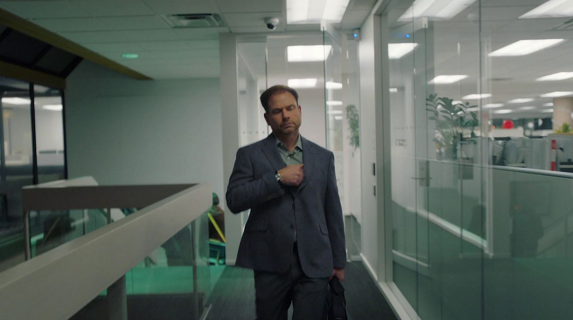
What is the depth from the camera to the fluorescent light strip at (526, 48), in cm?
157.6
